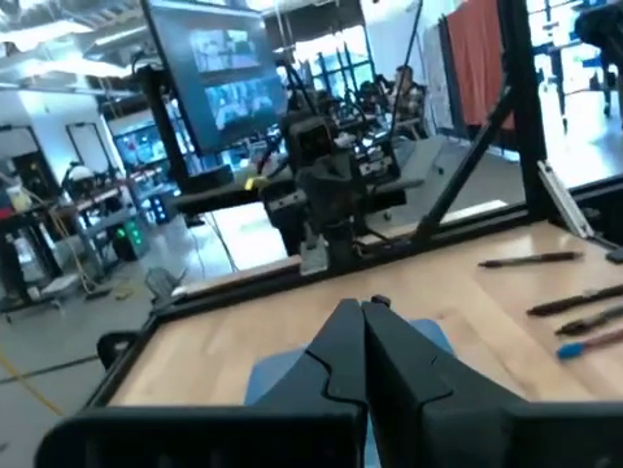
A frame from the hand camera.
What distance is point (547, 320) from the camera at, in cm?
47.8
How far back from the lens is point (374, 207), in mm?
1072
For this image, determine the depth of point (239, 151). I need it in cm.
141.5
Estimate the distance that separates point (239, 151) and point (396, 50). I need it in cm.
364.5
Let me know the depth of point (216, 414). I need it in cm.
3.5
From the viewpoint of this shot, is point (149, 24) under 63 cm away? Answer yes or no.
no
